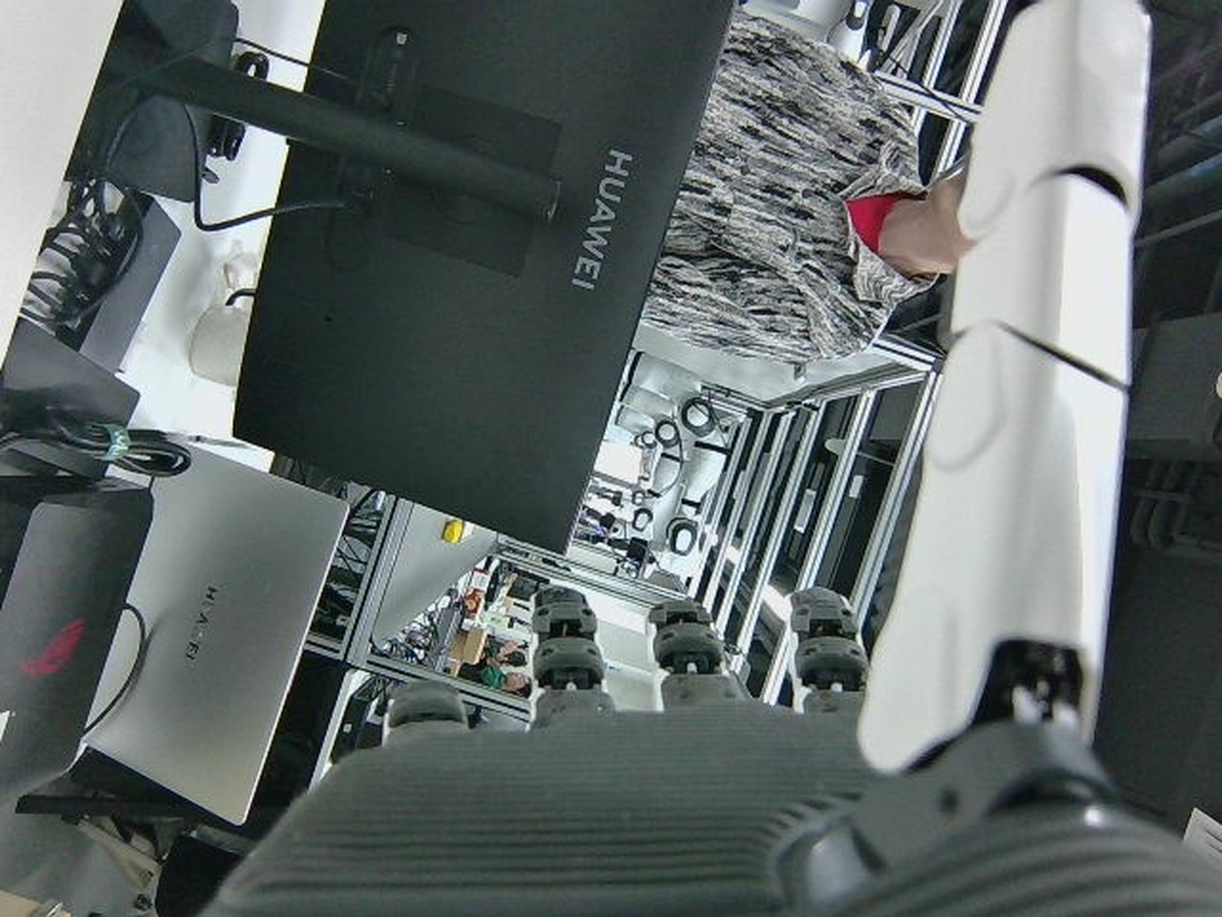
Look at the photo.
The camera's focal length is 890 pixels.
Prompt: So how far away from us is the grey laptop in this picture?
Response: Approx. 0.845 m.

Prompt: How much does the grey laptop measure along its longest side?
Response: Approx. 0.309 m.

